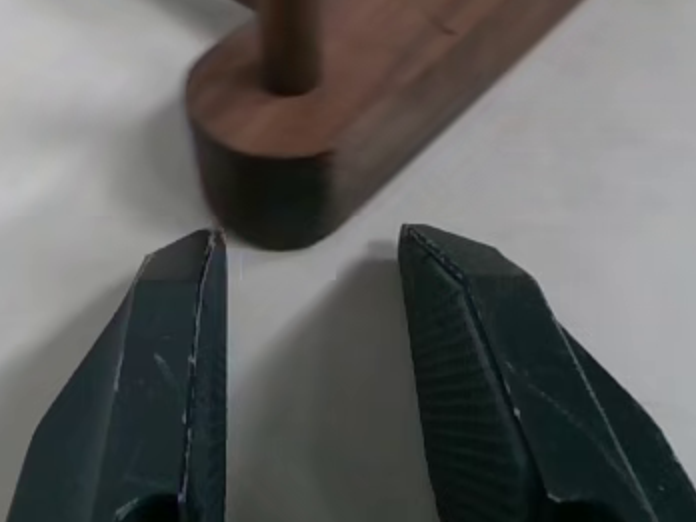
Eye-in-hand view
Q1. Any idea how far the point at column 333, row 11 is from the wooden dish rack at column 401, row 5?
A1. 9 mm.

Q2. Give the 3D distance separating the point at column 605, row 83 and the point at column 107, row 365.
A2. 93 mm.

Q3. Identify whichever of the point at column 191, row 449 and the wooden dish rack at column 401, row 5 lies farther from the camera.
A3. The wooden dish rack at column 401, row 5.

